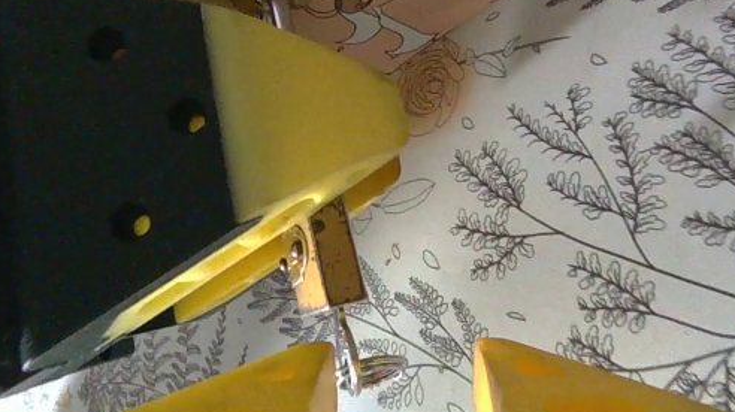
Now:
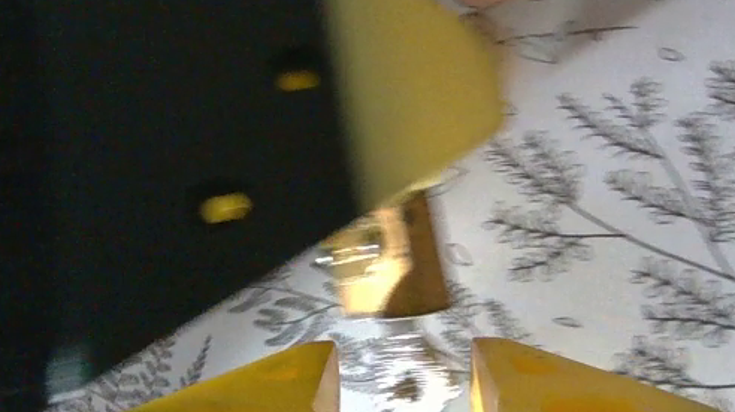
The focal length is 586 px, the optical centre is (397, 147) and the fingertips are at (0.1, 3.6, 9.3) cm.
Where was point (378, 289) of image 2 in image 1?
[312, 288]
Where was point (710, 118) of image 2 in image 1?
[631, 116]
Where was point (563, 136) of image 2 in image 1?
[512, 144]
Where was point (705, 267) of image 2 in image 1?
[628, 258]
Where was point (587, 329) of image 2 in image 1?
[533, 321]
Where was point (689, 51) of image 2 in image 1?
[613, 55]
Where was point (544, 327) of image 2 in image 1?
[498, 322]
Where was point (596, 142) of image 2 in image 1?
[538, 148]
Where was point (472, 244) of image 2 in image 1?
[441, 249]
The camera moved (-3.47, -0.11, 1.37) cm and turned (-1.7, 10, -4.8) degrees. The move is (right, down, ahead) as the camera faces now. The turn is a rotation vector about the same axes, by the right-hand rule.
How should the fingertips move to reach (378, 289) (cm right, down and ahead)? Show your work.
In image 1: (312, 288)
Lens distortion: small
Without the rotation = (312, 288) rotated by (1.7, -10, 4.8) degrees = (193, 263)
Shift in x = 193 − 378 = -185 px
Pixels from centre = 193 − 397 = -204 px
Depth = (focal length × move right − pixels from centre × move ahead) / shift = (586 × (-3.47) − (-204) × 1.37) / (-185) = (-2033.42 − (-279.48)) / (-185) = -1753.94 / (-185) = 9.5 cm
Right of the camera = (x − centre x) × depth / focal length = (378 − 397) × 9.5 / 586 = -0.3 cm
Down from the camera = (y − centre y) × depth / focal length = (289 − 147) × 9.5 / 586 = 2.3 cm
Offset = (right, down, depth) − fingertips = (-0.3, 2.3, 9.5) − (0.1, 3.6, 9.3) = (-0.4, -1.3, 0.2) cm
Between the fingers? maybe
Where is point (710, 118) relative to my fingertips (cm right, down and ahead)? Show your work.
In image 1: (631, 116)
Lens distortion: small
Without the rotation = (631, 116) rotated by (1.7, -10, 4.8) degrees = (522, 115)
Shift in x = 522 − 710 = -188 px
Pixels from centre = 522 − 397 = 125 px
Depth = (focal length × move right − pixels from centre × move ahead) / shift = (586 × (-3.47) − 125 × 1.37) / (-188) = (-2033.42 − 171.25) / (-188) = -2204.67 / (-188) = 11.7 cm
Right of the camera = (x − centre x) × depth / focal length = (710 − 397) × 11.7 / 586 = 6.2 cm
Down from the camera = (y − centre y) × depth / focal length = (118 − 147) × 11.7 / 586 = -0.6 cm
Offset = (right, down, depth) − fingertips = (6.2, -0.6, 11.7) − (0.1, 3.6, 9.3) = (6.1, -4.2, 2.4) cm
Between the fingers? no
